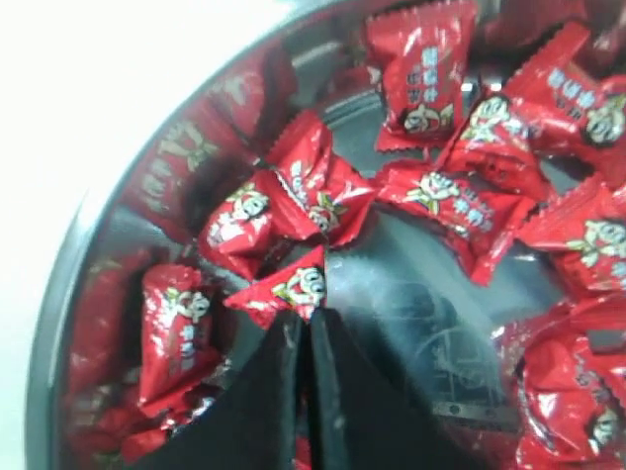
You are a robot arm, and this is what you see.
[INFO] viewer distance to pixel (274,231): 145 millimeters
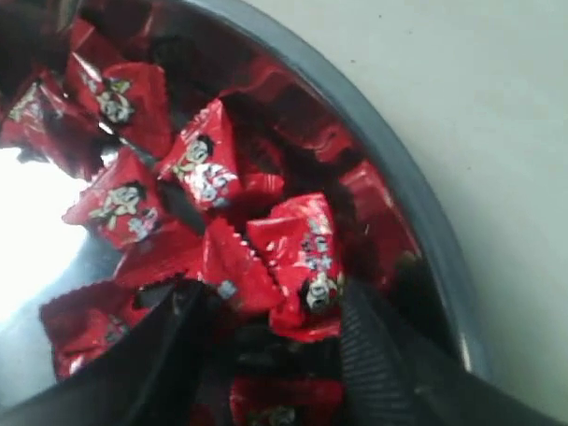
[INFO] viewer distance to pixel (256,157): 138 millimeters
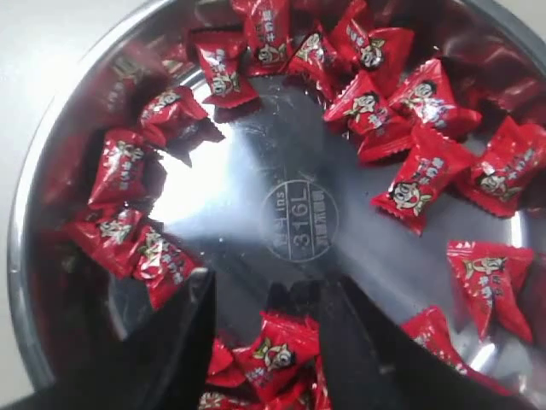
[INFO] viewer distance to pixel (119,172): 192 millimeters
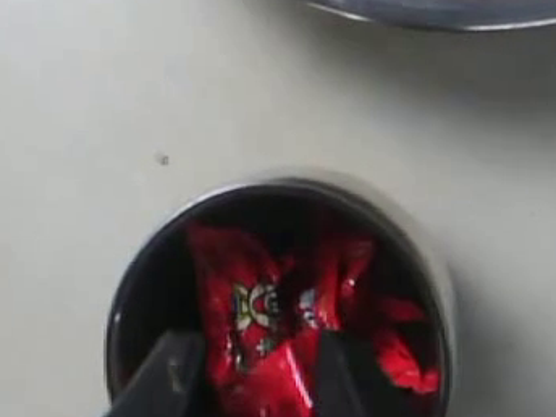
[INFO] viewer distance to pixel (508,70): 218 millimeters
